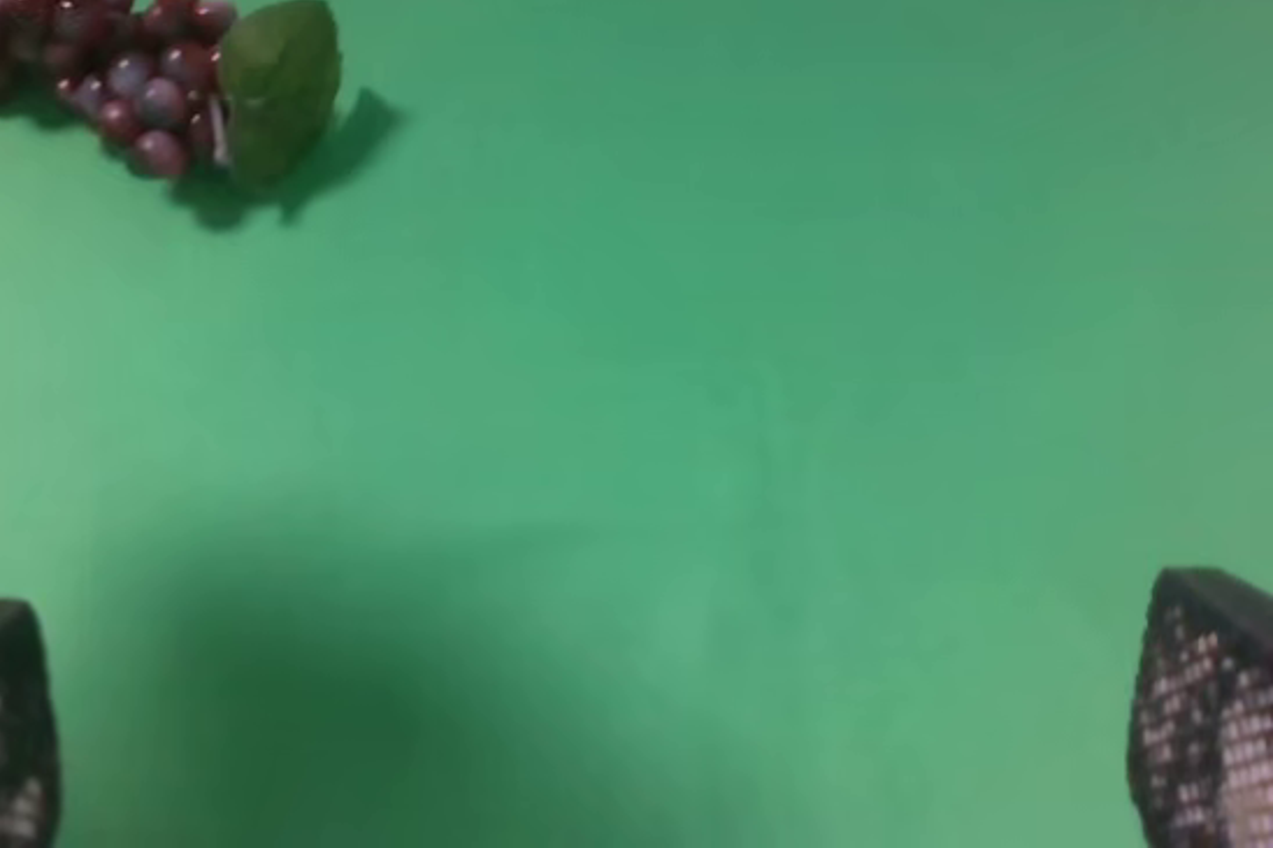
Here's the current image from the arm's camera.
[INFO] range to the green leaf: 0.529 m.
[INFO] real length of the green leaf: 0.072 m.
